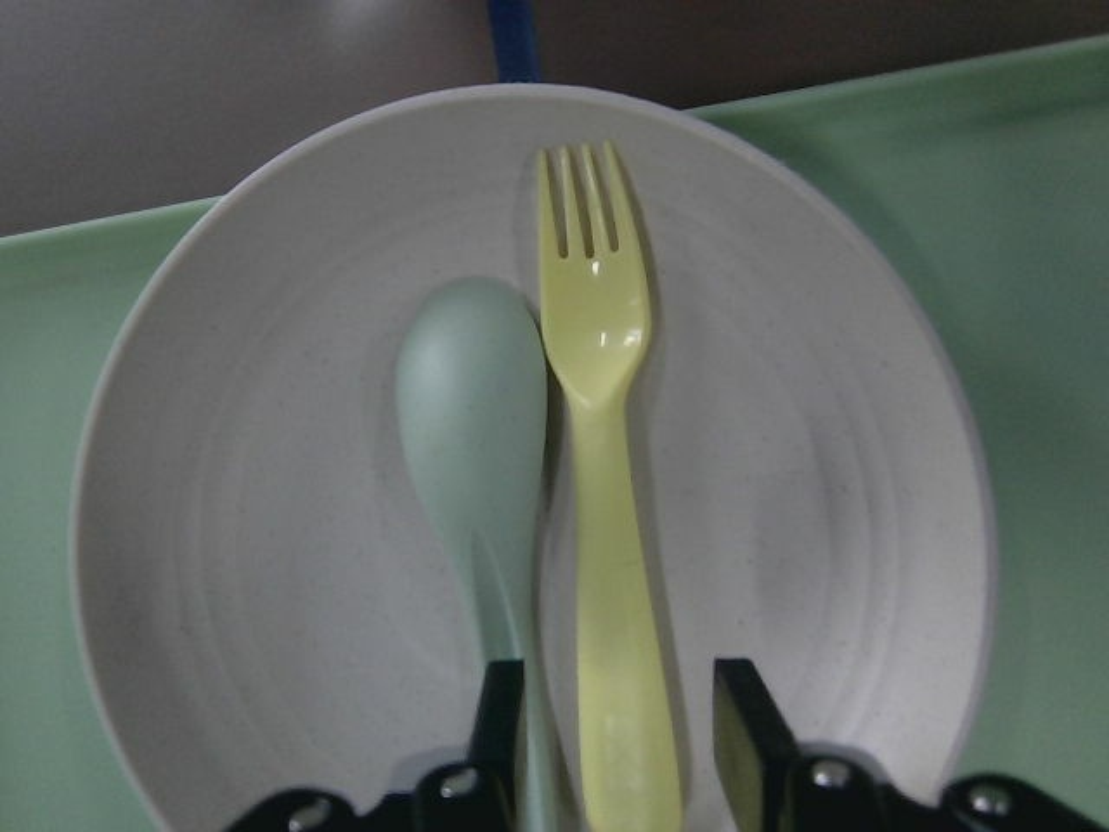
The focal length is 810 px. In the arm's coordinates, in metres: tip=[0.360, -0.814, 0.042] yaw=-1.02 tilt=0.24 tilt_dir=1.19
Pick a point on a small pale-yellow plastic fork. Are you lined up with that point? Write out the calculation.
Small pale-yellow plastic fork: at (595, 302)
Spot straight below the gripper: (625, 682)
Error right in the image ≈ -0.004 m
Error up in the image ≈ 0.086 m
Image right, in the arm's axes = (cos(yaw), sin(yaw)) = (cos(-1.02), sin(-1.02)) = (0.523, -0.852)
Image up, in the arm's axes = (-sin(yaw), cos(yaw)) = (0.852, 0.523)
Move = error right * image right + error up * image up = -0.004 * (0.523, -0.852) + 0.086 * (0.852, 0.523) = (0.071, 0.048) m
New position = tip + move = (0.360, -0.814) + (0.071, 0.048) = (0.431, -0.766) m
Length of the move = sqrt(0.071^2 + 0.048^2) = 0.086 m
Lined up (within 0.02 m)? 0.086 >= 0.02, so no
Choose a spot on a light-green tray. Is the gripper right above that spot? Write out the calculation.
Light-green tray: at (972, 165)
Spot straight below the gripper: (625, 682)
Error right in the image ≈ 0.082 m
Error up in the image ≈ 0.115 m
Image right, in the arm's axes = (cos(yaw), sin(yaw)) = (cos(-1.02), sin(-1.02)) = (0.523, -0.852)
Image up, in the arm's axes = (-sin(yaw), cos(yaw)) = (0.852, 0.523)
Move = error right * image right + error up * image up = 0.082 * (0.523, -0.852) + 0.115 * (0.852, 0.523) = (0.141, -0.010) m
New position = tip + move = (0.360, -0.814) + (0.141, -0.010) = (0.501, -0.824) m
Length of the move = sqrt(0.141^2 + (-0.010)^2) = 0.141 m
Lined up (within 0.02 m)? 0.141 >= 0.02, so no
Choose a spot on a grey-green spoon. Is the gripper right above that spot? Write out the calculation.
Grey-green spoon: at (472, 368)
Spot straight below the gripper: (625, 682)
Error right in the image ≈ -0.032 m
Error up in the image ≈ 0.071 m
Image right, in the arm's axes = (cos(yaw), sin(yaw)) = (cos(-1.02), sin(-1.02)) = (0.523, -0.852)
Image up, in the arm's axes = (-sin(yaw), cos(yaw)) = (0.852, 0.523)
Move = error right * image right + error up * image up = -0.032 * (0.523, -0.852) + 0.071 * (0.852, 0.523) = (0.044, 0.064) m
New position = tip + move = (0.360, -0.814) + (0.044, 0.064) = (0.404, -0.750) m
Length of the move = sqrt(0.044^2 + 0.064^2) = 0.078 m
Lined up (within 0.02 m)? 0.078 >= 0.02, so no
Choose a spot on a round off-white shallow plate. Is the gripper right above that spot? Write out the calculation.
Round off-white shallow plate: at (279, 637)
Spot straight below the gripper: (625, 682)
Error right in the image ≈ -0.088 m
Error up in the image ≈ 0.008 m
Image right, in the arm's axes = (cos(yaw), sin(yaw)) = (cos(-1.02), sin(-1.02)) = (0.523, -0.852)
Image up, in the arm's axes = (-sin(yaw), cos(yaw)) = (0.852, 0.523)
Move = error right * image right + error up * image up = -0.088 * (0.523, -0.852) + 0.008 * (0.852, 0.523) = (-0.039, 0.079) m
New position = tip + move = (0.360, -0.814) + (-0.039, 0.079) = (0.321, -0.735) m
Length of the move = sqrt((-0.039)^2 + 0.079^2) = 0.088 m
Lined up (within 0.02 m)? 0.088 >= 0.02, so no
